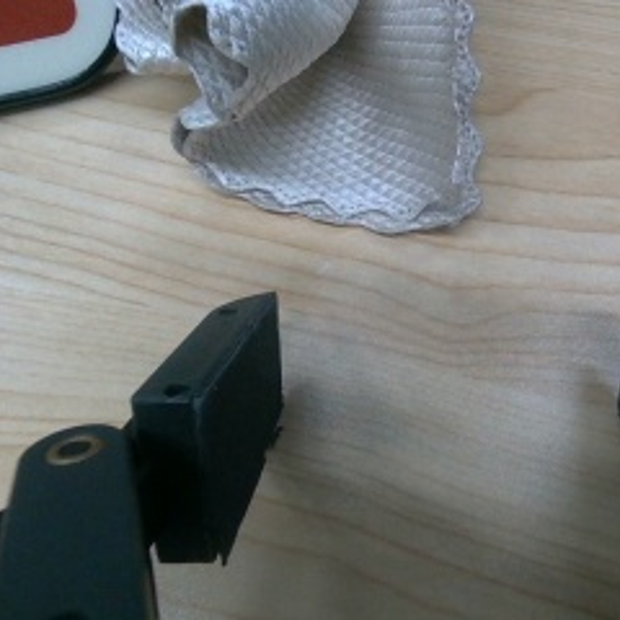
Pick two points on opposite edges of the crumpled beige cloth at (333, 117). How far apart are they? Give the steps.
True span: about 6.4 cm
Opposite edges: (176, 117), (471, 117)
Apparent span = 471 - 176 = 295 px
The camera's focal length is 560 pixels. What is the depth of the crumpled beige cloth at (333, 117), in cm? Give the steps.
Distance from the camera = focal length * true span / apparent span = 560 * 6.4 / 295 = 12.1 cm
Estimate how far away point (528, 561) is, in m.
0.092
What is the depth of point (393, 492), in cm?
9.8
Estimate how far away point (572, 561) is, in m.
0.093
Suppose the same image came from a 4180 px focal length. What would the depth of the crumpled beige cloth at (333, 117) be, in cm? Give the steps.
Distance from the camera = focal length * true span / apparent span = 4180 * 6.4 / 295 = 90.7 cm
